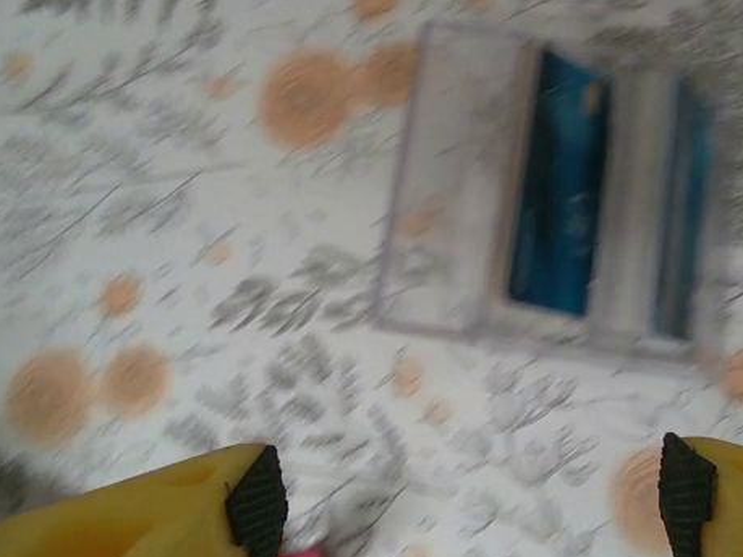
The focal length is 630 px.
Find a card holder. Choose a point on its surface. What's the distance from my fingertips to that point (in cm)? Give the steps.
Where the fingertips would meet: at (472, 470), depth ≈ 9.3 cm
Card holder: at (554, 217), depth ≈ 20.1 cm
Ahead = object depth − fingertip depth = 20.1 − 9.3 = 10.8 cm
Right of the fingertips ≈ 2.7 cm
Down from the fingertips ≈ -3.9 cm
Straight-line distance = √(ahead² + right² + down²) = √(10.8² + 2.7² + (-3.9)²) = 11.8 cm
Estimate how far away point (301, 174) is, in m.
0.275
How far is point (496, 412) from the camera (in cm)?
24.5
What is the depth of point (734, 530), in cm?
7.1
